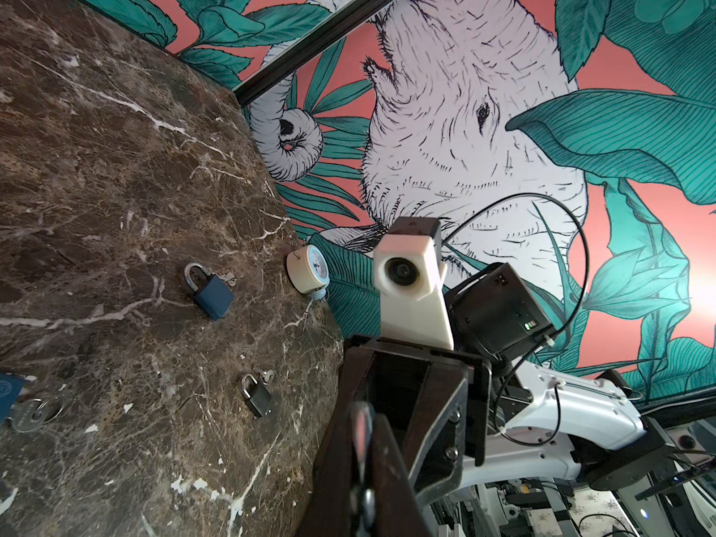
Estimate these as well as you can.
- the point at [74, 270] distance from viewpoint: 10.4 inches
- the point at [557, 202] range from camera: 24.4 inches
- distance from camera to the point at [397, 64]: 26.2 inches
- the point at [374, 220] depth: 28.9 inches
